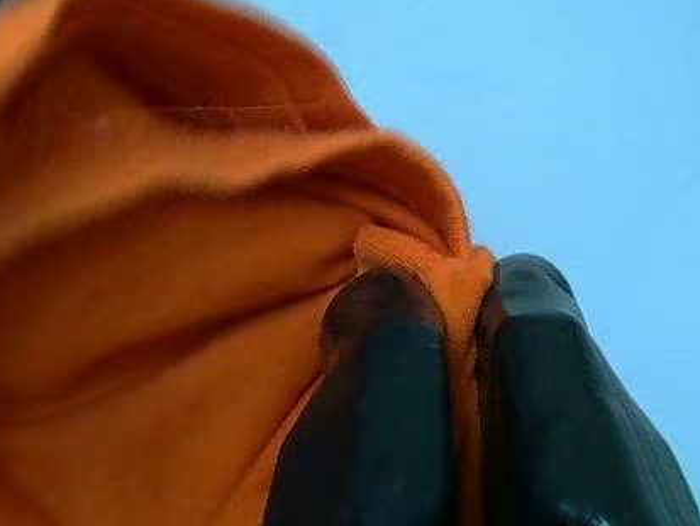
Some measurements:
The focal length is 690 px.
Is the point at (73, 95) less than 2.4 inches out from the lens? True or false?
false

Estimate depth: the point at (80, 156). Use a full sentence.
Along the camera's viewing axis, the point at (80, 156) is 3.5 inches out.

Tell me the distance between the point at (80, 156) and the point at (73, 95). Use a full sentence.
The segment joining the point at (80, 156) and the point at (73, 95) has a length of 0.3 inches.

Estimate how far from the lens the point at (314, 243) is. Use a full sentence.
In camera coordinates, the point at (314, 243) has a depth of 4.0 inches.

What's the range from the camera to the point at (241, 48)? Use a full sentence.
The camera is separated from the point at (241, 48) by 3.6 inches.

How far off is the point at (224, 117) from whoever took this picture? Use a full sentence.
The distance between the lens and the point at (224, 117) is 3.9 inches.

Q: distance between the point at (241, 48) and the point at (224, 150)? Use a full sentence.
The point at (224, 150) lies at a distance from the point at (241, 48) of about 0.5 inches.

